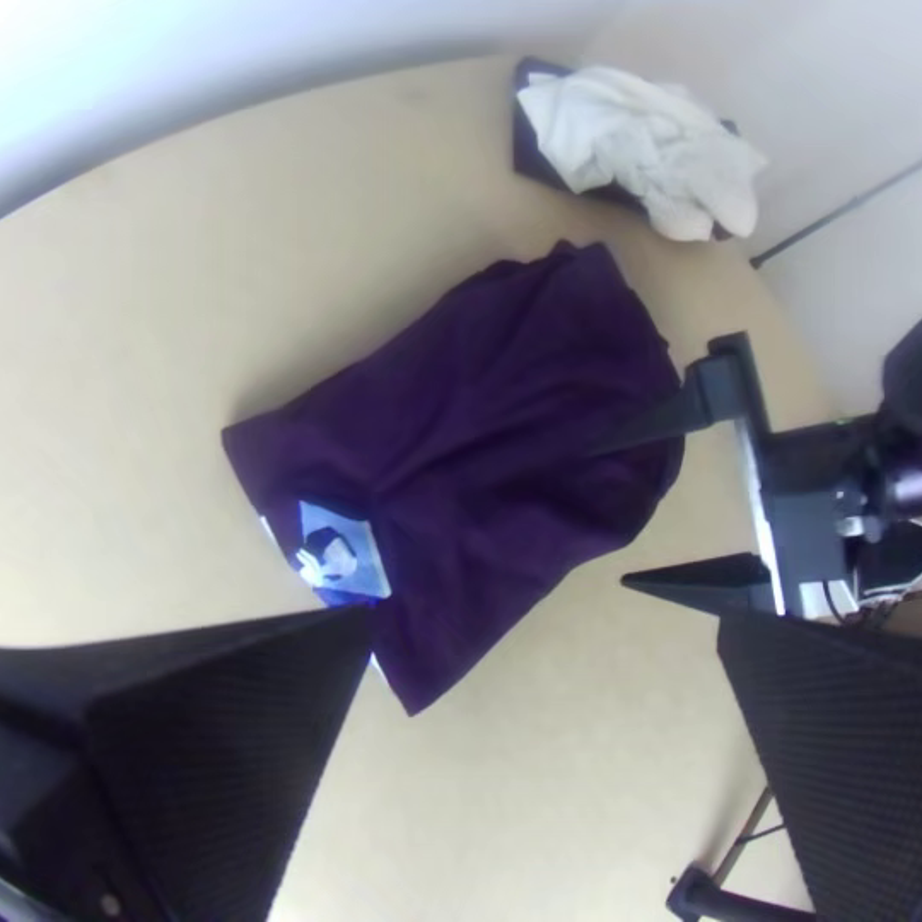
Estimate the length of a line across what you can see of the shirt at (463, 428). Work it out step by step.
Physical span: about 17.9 cm
Edge pixels: (401, 331), (561, 580)
Span in the image = sqrt((561 - 401)^2 + (580 - 331)^2) = 296 px
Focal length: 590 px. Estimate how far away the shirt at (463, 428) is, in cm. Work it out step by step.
Depth = focal length * physical span / span in the image = 590 * 17.9 / 296 = 35.7 cm
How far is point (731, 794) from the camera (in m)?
0.45
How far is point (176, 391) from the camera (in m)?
0.30
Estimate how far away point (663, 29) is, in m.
0.83
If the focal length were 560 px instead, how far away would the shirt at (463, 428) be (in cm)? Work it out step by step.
Depth = focal length * physical span / span in the image = 560 * 17.9 / 296 = 33.9 cm
